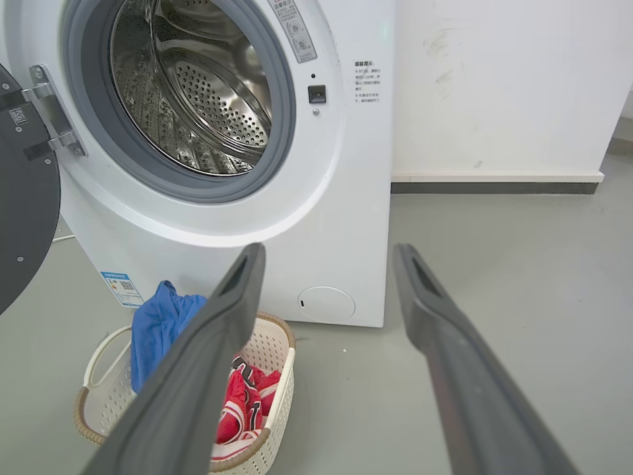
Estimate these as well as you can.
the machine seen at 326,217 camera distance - 515 millimetres
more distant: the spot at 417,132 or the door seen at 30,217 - the spot at 417,132
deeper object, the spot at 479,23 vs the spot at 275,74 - the spot at 479,23
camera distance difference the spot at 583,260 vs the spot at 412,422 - 254 millimetres
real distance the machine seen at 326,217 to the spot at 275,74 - 214 millimetres
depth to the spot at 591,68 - 831 millimetres
